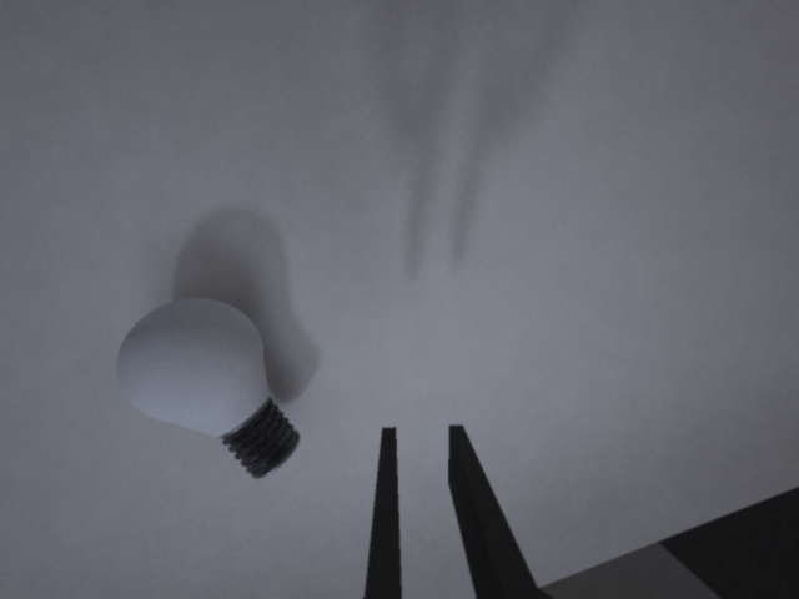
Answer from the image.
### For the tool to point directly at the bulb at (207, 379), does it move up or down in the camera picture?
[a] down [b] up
b

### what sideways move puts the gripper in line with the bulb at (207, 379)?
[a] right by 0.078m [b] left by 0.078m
b

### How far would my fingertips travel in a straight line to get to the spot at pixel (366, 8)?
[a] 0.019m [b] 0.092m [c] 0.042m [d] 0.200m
d

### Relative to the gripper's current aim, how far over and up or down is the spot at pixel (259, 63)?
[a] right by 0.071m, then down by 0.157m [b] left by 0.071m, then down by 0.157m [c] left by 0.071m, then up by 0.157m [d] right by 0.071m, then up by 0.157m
c

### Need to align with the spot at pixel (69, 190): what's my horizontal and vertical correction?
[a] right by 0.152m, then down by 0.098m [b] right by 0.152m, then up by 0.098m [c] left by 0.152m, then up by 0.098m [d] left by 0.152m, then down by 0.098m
c

